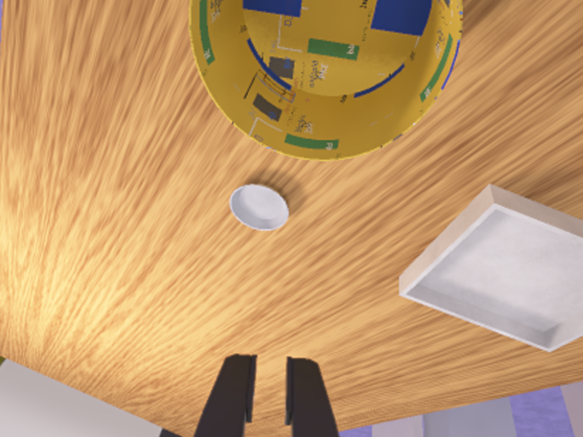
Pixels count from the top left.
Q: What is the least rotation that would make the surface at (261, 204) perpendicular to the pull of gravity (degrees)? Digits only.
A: 0
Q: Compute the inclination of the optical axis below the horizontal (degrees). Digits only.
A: 45
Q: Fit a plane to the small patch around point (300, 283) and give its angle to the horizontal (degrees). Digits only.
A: 0
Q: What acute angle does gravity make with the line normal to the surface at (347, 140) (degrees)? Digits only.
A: 85
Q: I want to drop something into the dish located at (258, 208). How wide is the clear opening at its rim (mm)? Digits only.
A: 57
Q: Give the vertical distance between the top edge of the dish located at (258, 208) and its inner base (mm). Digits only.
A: 9
